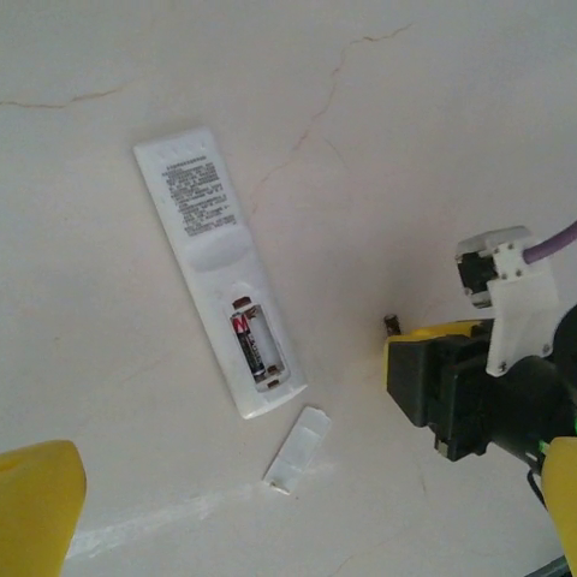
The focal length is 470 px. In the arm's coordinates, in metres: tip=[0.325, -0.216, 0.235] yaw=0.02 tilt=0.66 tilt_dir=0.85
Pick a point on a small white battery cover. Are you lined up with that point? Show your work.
Small white battery cover: at (298, 448)
Going straight down, the gripper lands at: (148, 353)
Offset right in the picture ≈ 0.100 m
Offset up in the picture ≈ -0.073 m
Picture right, in the arm's axes = (cos(yaw), sin(yaw)) = (cos(0.02), sin(0.02)) = (1.000, 0.020)
Picture up, in the arm's axes = (-sin(yaw), cos(yaw)) = (-0.020, 1.000)
Move = offset right × picture right + offset up × picture up = 0.100 × (1.000, 0.020) + (-0.073) × (-0.020, 1.000) = (0.101, -0.071) m
Goal = tip + move = (0.325, -0.216) + (0.101, -0.071) = (0.426, -0.287) m
Distance to move = √(0.101² + (-0.071)²) = 0.123 m
Lined up (within 0.02 m)? 0.123 ≥ 0.02, so no
